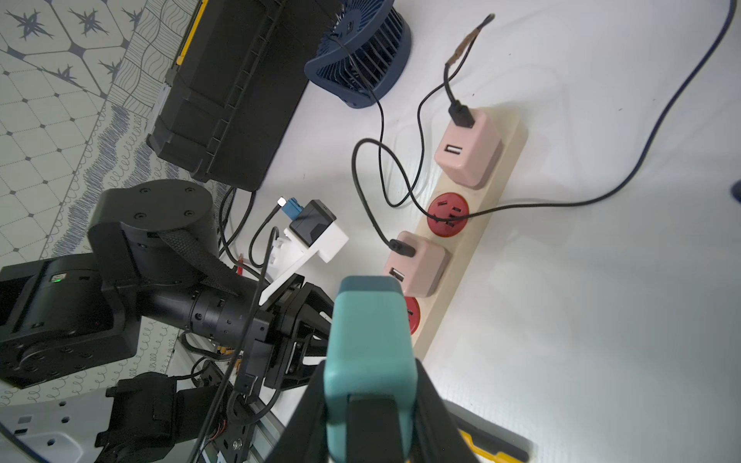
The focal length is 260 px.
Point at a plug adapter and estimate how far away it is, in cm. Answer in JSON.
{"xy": [467, 155], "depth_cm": 19.7}
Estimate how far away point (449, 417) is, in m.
0.067
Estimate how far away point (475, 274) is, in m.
0.230
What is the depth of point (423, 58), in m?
0.341
